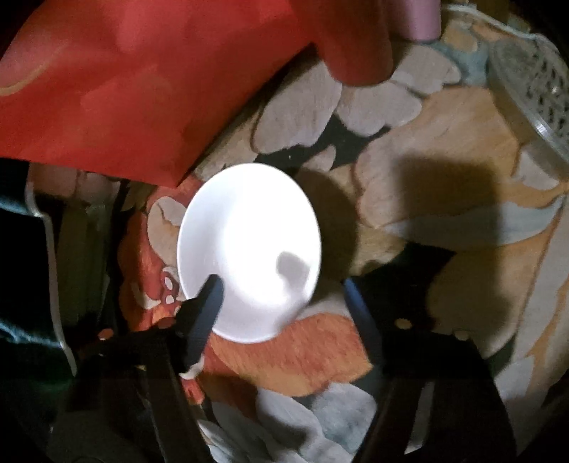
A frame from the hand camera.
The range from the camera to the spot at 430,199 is 12.0 cm.
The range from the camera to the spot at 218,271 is 16.4 cm.
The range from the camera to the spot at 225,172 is 13.9 cm.
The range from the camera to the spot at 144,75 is 10.5 cm.
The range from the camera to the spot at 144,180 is 20.9 cm.
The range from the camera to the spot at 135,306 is 27.2 cm.
